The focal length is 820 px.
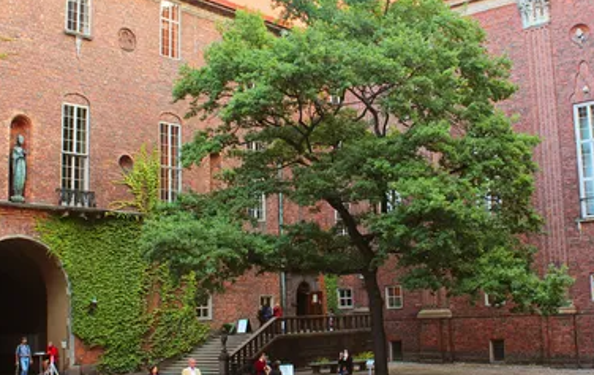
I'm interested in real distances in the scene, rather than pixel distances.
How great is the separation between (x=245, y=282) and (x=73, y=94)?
33.2 ft

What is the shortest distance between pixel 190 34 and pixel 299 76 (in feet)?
38.4

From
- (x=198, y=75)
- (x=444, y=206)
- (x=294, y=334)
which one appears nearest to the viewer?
(x=444, y=206)

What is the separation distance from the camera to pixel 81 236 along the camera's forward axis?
27.3 m

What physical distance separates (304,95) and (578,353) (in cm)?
1437

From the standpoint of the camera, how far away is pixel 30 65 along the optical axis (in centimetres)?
2670

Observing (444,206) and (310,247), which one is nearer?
(444,206)

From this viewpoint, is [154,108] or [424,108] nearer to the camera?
[424,108]

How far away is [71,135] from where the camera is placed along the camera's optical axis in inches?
1090

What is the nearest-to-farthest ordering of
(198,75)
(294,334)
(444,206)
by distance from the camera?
(444,206), (198,75), (294,334)

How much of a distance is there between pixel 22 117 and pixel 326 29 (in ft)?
34.0

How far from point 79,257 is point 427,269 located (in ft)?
38.7

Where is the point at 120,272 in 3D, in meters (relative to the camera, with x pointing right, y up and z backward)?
(-5.97, -2.90, -28.09)

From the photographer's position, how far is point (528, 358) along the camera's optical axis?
1172 inches

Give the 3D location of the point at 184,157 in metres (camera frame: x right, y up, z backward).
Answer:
(-3.23, 0.86, -23.62)

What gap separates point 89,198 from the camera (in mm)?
27505

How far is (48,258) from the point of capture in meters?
27.0

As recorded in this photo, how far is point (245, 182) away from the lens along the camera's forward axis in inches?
945

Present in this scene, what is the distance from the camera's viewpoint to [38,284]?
1181 inches

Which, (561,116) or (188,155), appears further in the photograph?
(561,116)

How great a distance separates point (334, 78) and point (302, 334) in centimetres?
1134

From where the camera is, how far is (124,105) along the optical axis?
29231mm

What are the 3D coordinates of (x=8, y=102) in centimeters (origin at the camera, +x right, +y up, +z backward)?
(-899, 266, -2599)
